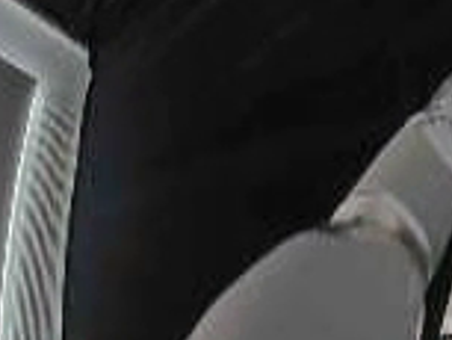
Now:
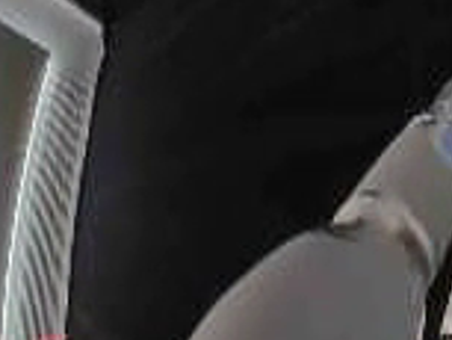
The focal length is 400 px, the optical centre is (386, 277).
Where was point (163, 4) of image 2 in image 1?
[148, 27]
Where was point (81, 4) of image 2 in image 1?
[66, 31]
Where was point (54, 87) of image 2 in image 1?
[42, 113]
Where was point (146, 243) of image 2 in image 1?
[138, 263]
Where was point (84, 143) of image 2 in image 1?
[73, 169]
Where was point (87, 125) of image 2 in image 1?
[75, 151]
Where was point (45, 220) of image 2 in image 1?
[37, 246]
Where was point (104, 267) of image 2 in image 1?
[97, 290]
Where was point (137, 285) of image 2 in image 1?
[130, 305]
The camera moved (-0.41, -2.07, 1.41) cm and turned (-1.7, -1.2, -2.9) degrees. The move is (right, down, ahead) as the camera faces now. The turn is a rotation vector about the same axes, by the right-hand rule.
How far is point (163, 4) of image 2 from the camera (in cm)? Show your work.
Match in image 1: (148, 27)
Lens distortion: too large to triangulate
Depth by eye ≈ 118.6 cm
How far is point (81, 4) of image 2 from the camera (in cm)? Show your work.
Match in image 1: (66, 31)
Lens distortion: too large to triangulate
Depth by eye ≈ 131.6 cm
